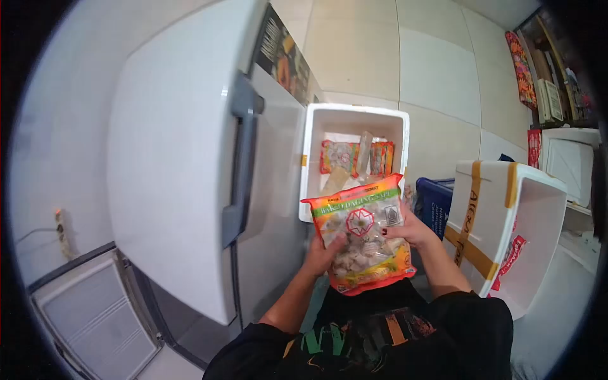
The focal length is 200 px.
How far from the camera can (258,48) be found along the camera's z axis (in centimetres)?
32.7

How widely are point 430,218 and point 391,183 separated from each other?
0.713 meters

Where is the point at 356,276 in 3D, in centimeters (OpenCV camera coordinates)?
(9.3, 15.9, 34.4)

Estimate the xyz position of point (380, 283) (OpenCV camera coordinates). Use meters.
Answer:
(0.143, 0.179, 0.337)

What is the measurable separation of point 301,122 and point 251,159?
51.5 cm

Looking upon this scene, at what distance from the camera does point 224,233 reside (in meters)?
0.347

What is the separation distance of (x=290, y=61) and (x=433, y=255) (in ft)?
2.089

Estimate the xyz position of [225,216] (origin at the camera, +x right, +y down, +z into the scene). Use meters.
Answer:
(-0.155, 0.043, 0.341)

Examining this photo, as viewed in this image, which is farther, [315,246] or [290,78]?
[290,78]

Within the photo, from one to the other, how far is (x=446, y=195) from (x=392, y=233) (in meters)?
0.589

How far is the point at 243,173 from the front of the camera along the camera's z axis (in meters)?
0.322

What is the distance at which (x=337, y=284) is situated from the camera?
0.358 metres

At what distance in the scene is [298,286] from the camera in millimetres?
342

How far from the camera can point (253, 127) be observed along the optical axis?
0.311 meters

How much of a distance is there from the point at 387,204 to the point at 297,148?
0.552 metres

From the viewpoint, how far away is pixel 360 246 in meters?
0.341

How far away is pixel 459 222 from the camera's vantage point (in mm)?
482

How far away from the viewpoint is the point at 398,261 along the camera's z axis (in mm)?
321

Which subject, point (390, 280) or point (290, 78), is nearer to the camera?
point (390, 280)

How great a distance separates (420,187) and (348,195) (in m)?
0.856
